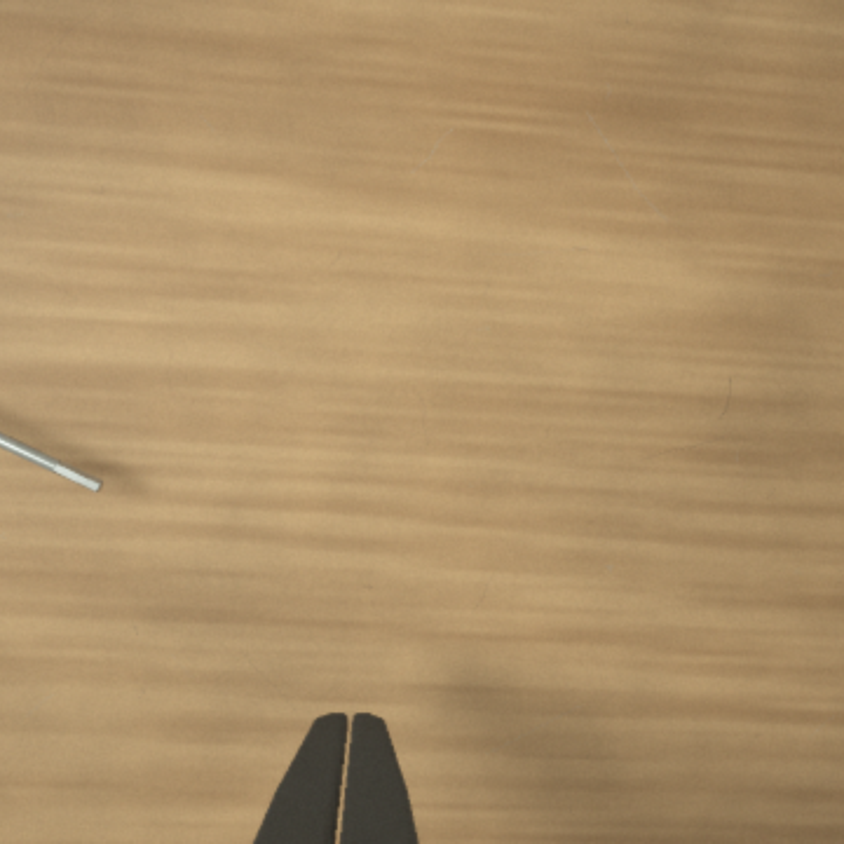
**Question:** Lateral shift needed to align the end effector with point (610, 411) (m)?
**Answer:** 0.060 metres right

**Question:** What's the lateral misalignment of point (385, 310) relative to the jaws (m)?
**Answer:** 0.006 metres right

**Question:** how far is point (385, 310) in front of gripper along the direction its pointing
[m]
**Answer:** around 0.055 metres

